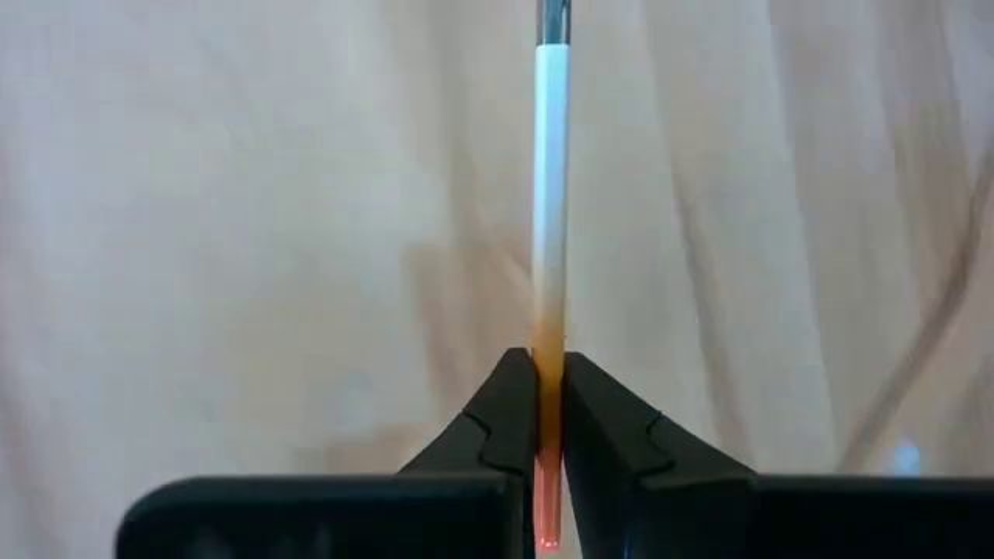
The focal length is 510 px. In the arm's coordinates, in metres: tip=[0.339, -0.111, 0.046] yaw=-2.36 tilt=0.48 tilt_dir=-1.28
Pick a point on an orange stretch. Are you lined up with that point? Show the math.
Orange stretch: at (547, 345)
Spot straight below the gripper: (504, 359)
Error right in the picture ~ -0.006 m (as if seen from straight overhead; perspective puts the point's pixel right of the landing spot)
Error up in the picture ~ 0.006 m
Picture right, in the arm's axes = (cos(yaw), sin(yaw)) = (cos(-2.36), sin(-2.36)) = (-0.710, -0.704)
Picture up, in the arm's axes = (-sin(yaw), cos(yaw)) = (0.704, -0.710)
Move = error right * picture right + error up * picture up = -0.006 * (-0.710, -0.704) + 0.006 * (0.704, -0.710) = (0.008, 0.000) m
Goal = tip + move = (0.339, -0.111) + (0.008, 0.000) = (0.347, -0.111) m
Length of the move = sqrt(0.008**2 + 0.000**2) = 0.008 m
Lined up (within 0.02 m)? 0.008 < 0.02, so yes
